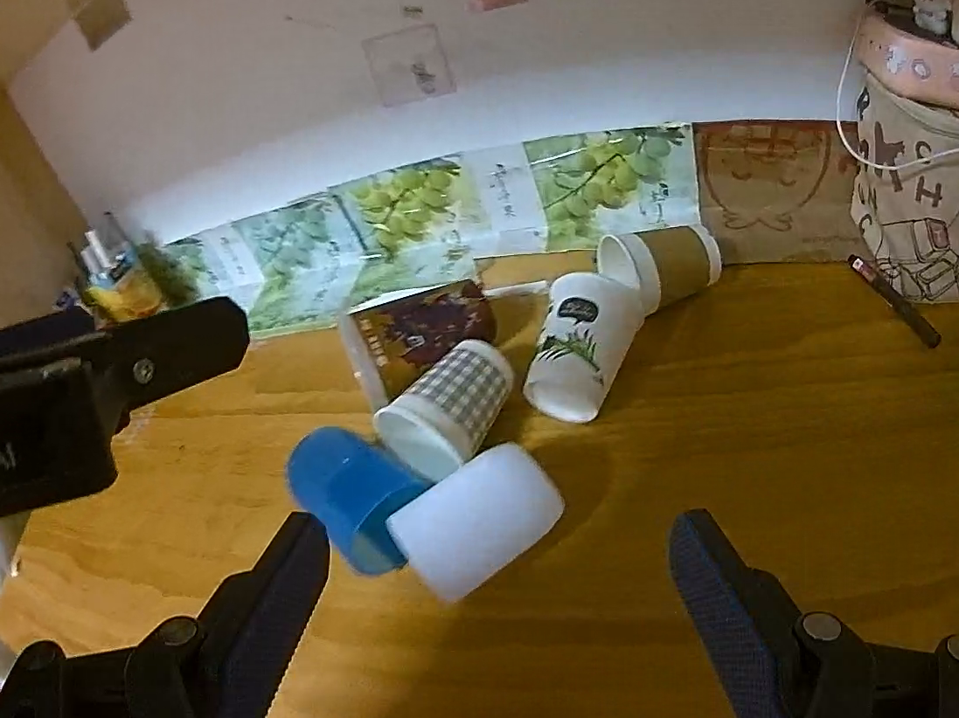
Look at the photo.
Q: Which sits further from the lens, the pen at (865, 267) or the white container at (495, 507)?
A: The pen.
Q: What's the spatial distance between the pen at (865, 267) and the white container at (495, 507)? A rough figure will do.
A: About 36 cm.
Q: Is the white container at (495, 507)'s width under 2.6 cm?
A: No.
